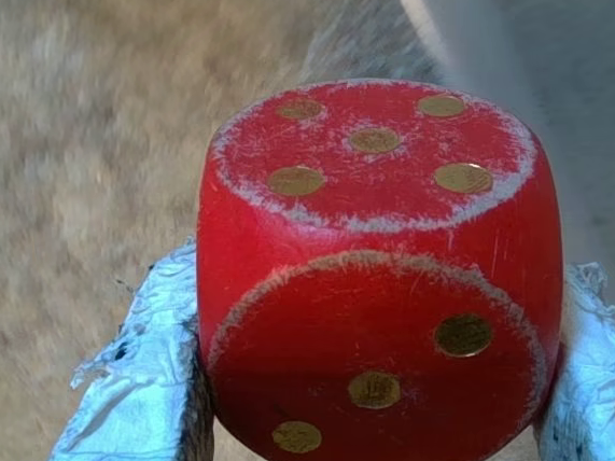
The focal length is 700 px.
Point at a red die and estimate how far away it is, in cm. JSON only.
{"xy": [381, 233], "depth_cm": 8.4}
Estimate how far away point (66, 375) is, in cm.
28.7
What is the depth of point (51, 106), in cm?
23.1
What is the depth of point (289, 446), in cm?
11.0
